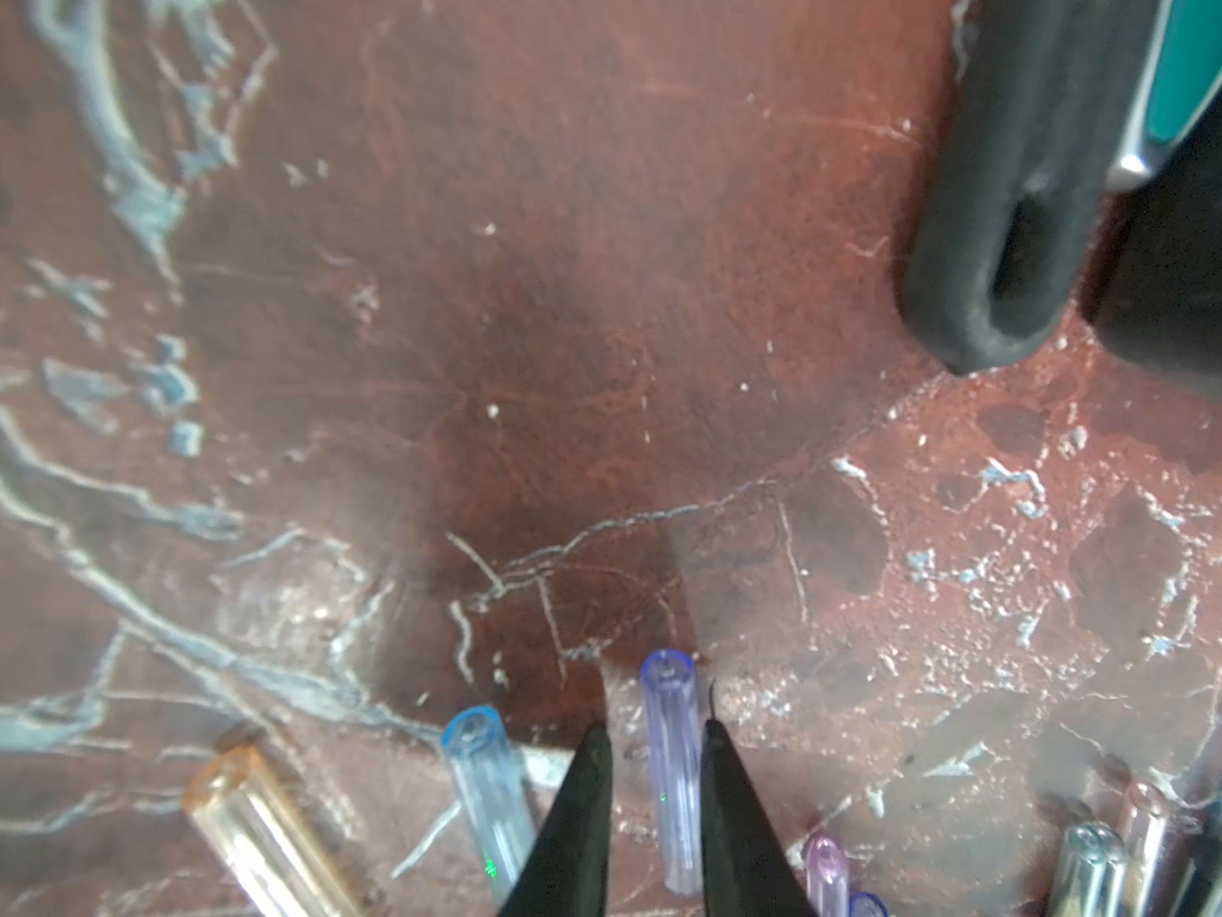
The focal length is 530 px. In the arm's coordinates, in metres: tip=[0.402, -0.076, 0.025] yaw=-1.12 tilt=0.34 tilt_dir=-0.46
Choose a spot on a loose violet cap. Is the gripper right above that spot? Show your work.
Loose violet cap: pixel (670, 773)
Spot straight below the gripper: (651, 733)
Offset right in the picture ≈ 0.004 m
Offset up in the picture ≈ -0.010 m
Picture right, in the arm's axes = (cos(yaw), sin(yaw)) = (cos(-1.12), sin(-1.12)) = (0.436, -0.900)
Picture up, in the arm's axes = (-sin(yaw), cos(yaw)) = (0.900, 0.436)
Move = offset right · picture right + offset up · picture up = 0.004 · (0.436, -0.900) + (-0.010) · (0.900, 0.436) = (-0.007, -0.008) m
New position = tip + move = (0.402, -0.076) + (-0.007, -0.008) = (0.395, -0.084) m
Distance to move = √((-0.007)² + (-0.008)²) = 0.011 m
Lined up (within 0.02 m)? 0.011 < 0.02, so yes
